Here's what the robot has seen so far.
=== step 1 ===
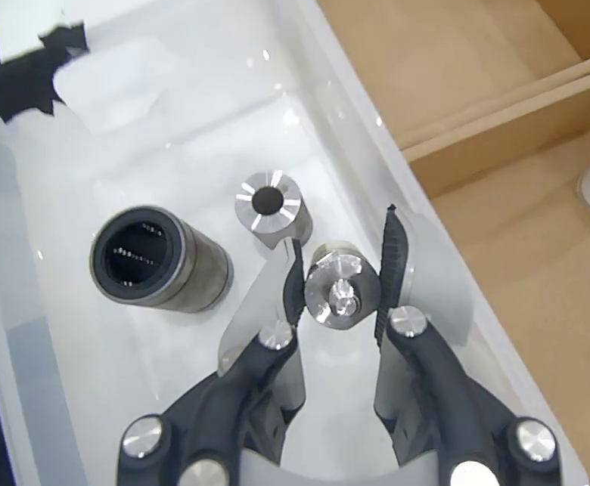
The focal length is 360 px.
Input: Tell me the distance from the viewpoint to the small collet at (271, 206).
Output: approximately 20.9 cm
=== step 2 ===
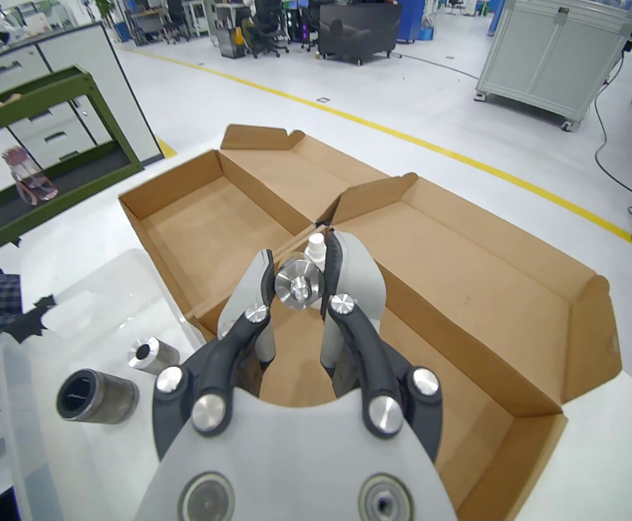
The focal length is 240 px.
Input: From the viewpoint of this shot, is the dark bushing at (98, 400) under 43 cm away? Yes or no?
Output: yes
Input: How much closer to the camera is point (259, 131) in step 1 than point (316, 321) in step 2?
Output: 4.6 cm
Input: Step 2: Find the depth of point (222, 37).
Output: approximately 345.5 cm
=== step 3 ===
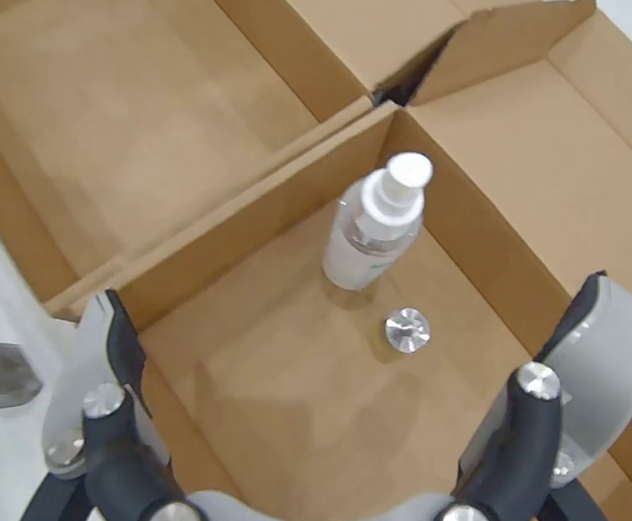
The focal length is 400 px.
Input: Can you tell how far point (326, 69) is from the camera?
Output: approximately 24.9 cm
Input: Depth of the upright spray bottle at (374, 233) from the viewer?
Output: approximately 16.8 cm
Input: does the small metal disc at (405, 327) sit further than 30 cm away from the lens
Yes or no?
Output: no
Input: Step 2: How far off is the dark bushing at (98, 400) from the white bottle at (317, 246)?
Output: approximately 27.7 cm
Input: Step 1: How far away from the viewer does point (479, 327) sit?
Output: approximately 12.7 cm
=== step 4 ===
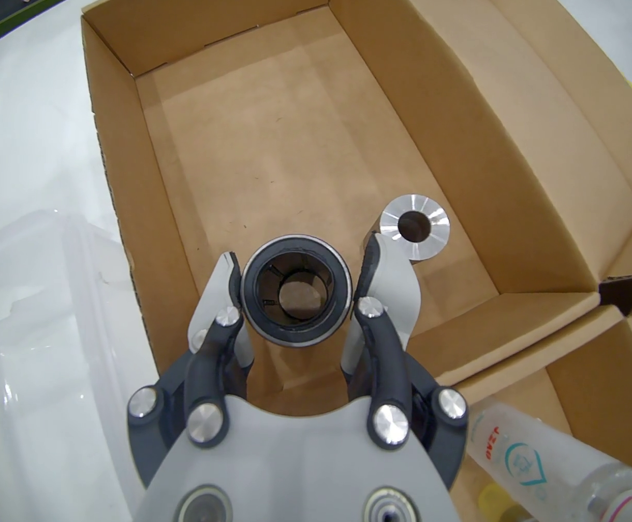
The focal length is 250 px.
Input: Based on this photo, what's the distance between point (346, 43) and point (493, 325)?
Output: approximately 25.7 cm
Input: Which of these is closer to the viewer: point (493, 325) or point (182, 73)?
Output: point (493, 325)
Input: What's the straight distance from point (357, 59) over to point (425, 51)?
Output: approximately 8.2 cm
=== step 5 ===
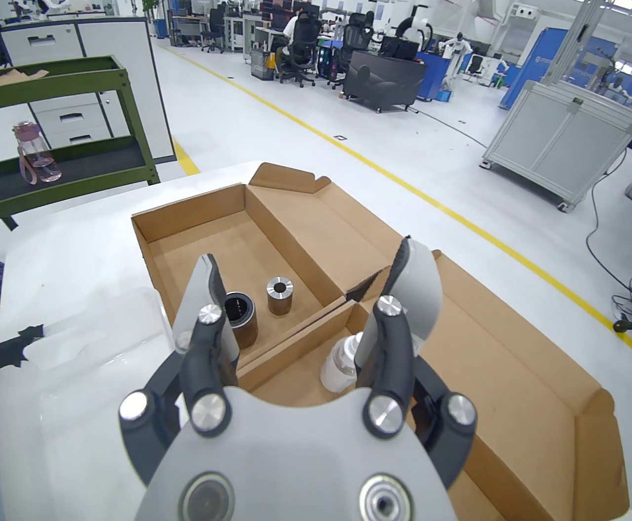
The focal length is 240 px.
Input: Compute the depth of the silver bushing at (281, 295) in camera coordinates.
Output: approximately 33.7 cm
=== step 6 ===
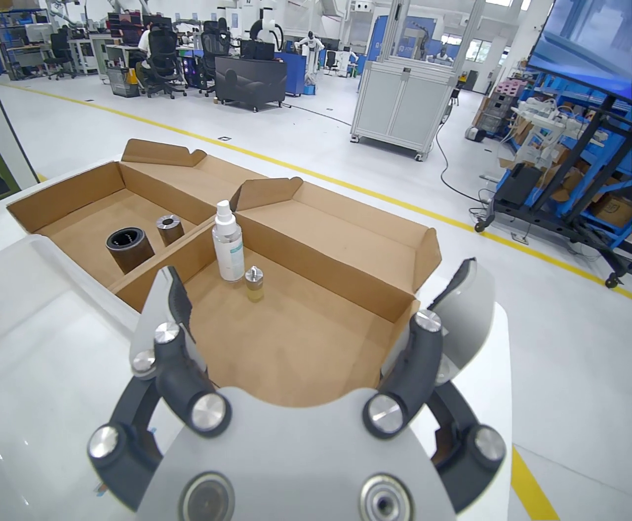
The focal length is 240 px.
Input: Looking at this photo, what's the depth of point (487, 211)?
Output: approximately 164.8 cm
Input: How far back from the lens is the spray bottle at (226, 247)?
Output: approximately 33.6 cm
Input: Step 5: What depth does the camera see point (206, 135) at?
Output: approximately 211.0 cm
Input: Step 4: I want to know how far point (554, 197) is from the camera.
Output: approximately 12.1 cm
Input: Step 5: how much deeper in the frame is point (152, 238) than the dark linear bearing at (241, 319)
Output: approximately 15.2 cm
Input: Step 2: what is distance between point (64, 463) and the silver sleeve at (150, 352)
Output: approximately 17.2 cm
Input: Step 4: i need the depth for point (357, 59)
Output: approximately 21.0 cm
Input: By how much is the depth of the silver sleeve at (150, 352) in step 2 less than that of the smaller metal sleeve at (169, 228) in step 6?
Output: 11.5 cm
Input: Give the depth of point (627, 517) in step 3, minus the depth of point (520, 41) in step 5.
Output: -455.6 cm
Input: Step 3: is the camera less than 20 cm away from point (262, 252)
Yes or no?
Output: no
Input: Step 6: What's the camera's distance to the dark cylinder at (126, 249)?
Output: approximately 31.9 cm
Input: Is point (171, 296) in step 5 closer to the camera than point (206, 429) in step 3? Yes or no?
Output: no
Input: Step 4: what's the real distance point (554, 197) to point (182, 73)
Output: approximately 29.7 cm
